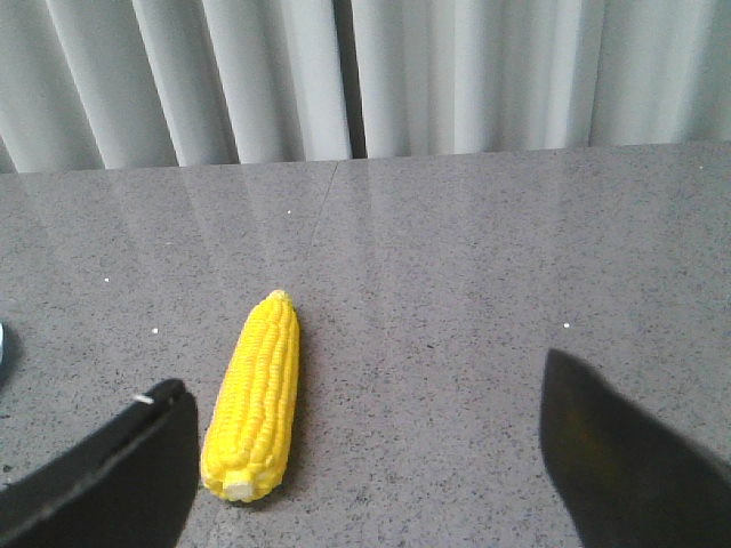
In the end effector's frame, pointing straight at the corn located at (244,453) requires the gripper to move down.
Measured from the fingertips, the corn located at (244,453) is 9 inches away.
